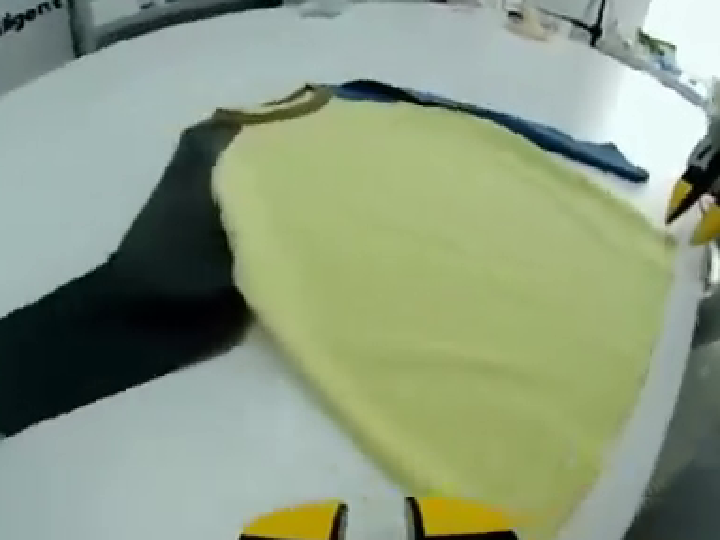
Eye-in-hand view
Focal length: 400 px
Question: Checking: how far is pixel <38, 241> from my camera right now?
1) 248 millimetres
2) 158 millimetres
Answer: 1

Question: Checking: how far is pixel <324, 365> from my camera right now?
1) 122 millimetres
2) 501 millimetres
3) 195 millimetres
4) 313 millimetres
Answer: 3

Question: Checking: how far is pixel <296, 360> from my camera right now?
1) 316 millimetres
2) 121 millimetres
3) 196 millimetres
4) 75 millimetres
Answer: 3

